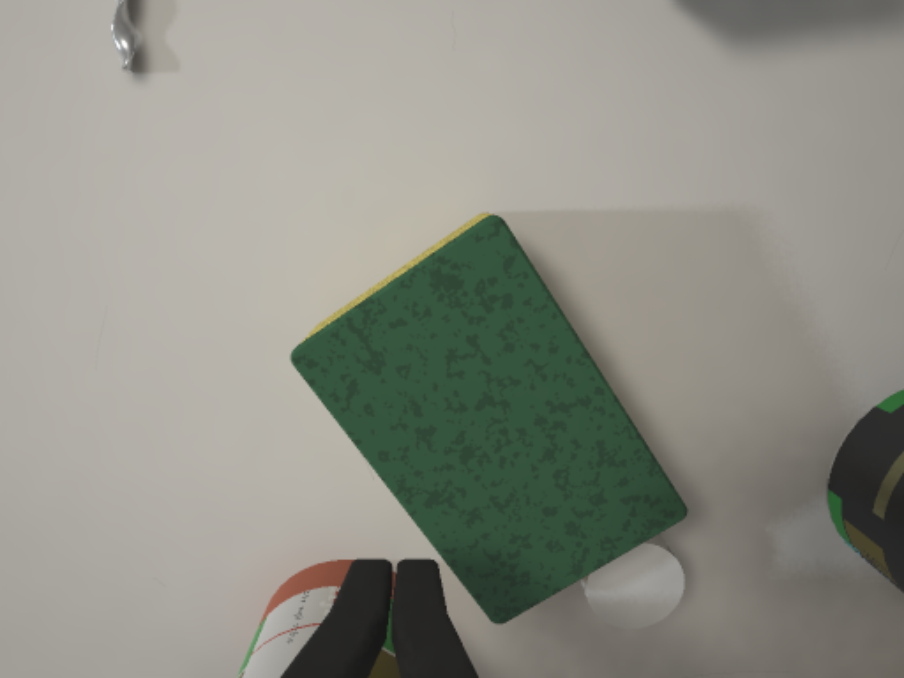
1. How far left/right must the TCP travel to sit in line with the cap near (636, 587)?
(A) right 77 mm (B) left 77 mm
(A) right 77 mm
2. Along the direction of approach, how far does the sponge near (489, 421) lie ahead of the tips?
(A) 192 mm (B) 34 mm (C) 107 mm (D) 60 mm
(B) 34 mm
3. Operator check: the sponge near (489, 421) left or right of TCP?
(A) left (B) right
(B) right
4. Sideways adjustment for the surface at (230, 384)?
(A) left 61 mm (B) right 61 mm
(A) left 61 mm
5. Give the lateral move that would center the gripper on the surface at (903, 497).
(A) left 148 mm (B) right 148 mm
(B) right 148 mm
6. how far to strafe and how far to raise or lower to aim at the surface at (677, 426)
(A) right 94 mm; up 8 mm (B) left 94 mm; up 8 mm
(A) right 94 mm; up 8 mm
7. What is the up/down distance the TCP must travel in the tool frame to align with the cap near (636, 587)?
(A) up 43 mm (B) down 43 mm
(B) down 43 mm
